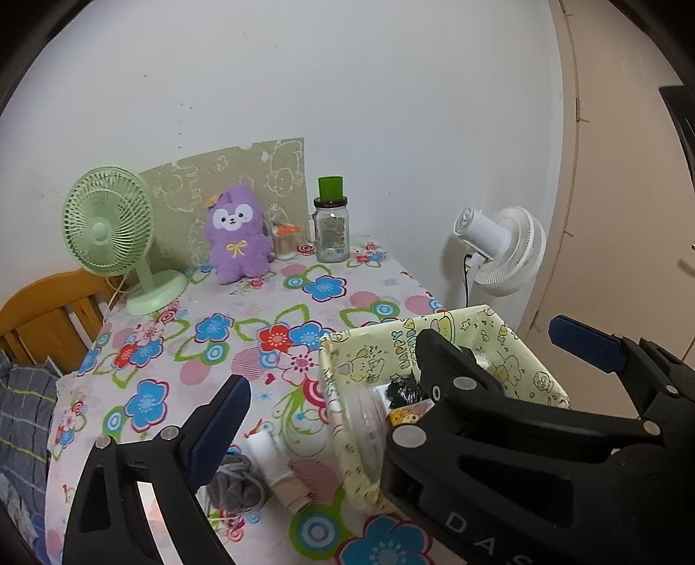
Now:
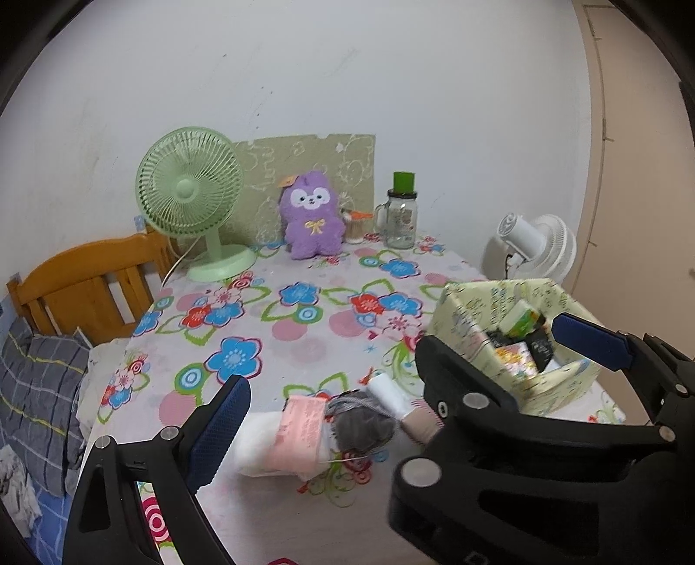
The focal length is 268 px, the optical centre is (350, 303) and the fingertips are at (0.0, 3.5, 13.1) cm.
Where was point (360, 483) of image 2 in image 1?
[232, 540]
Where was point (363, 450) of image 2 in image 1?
[231, 513]
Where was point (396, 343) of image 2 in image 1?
[293, 389]
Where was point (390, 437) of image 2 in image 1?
[256, 503]
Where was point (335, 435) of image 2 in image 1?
[209, 494]
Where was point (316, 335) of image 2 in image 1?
[217, 378]
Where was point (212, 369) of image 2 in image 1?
[129, 414]
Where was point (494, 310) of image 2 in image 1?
[402, 354]
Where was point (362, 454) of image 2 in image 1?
[233, 515]
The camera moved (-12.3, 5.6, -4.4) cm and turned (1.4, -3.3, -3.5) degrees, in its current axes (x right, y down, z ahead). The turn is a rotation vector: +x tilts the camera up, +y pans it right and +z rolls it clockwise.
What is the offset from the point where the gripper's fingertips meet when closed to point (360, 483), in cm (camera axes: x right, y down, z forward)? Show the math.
Same point in image 1: (232, 540)
Lens distortion: too large to triangulate
Estimated depth ≈ 20.3 cm
Right of the camera ≈ 0.9 cm
Down from the camera ≈ 16.2 cm
From the fingertips = (right, down, depth) - fingertips = (0.9, 16.2, 20.3) - (0.0, 3.5, 13.1) = (0.9, 12.7, 7.2) cm
Would closing now pinch that exact spot? no
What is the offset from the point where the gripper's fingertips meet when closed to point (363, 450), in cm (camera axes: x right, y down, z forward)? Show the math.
Same point in image 1: (231, 513)
Lens distortion: too large to triangulate
Estimated depth ≈ 21.4 cm
Right of the camera ≈ 1.2 cm
Down from the camera ≈ 13.1 cm
From the fingertips = (right, down, depth) - fingertips = (1.2, 13.1, 21.4) - (0.0, 3.5, 13.1) = (1.2, 9.6, 8.3) cm
Would closing now pinch that exact spot? no
